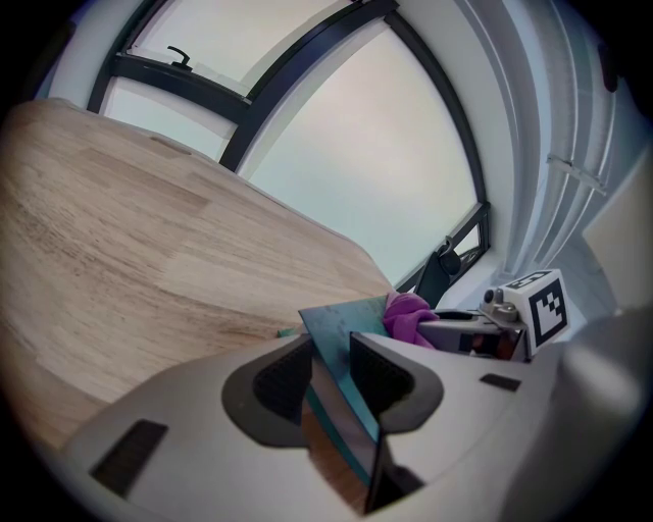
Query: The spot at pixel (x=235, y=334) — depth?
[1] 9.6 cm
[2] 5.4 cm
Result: [1]
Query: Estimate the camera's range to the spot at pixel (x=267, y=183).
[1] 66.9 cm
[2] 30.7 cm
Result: [1]
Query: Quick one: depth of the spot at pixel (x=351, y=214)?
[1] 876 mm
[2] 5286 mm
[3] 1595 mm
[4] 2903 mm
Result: [1]
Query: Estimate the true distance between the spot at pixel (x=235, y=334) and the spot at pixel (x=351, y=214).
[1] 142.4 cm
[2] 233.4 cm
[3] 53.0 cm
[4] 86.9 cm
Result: [4]
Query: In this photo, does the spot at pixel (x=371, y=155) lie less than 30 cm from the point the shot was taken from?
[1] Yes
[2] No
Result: [2]
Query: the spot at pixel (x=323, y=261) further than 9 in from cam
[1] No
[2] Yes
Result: [2]
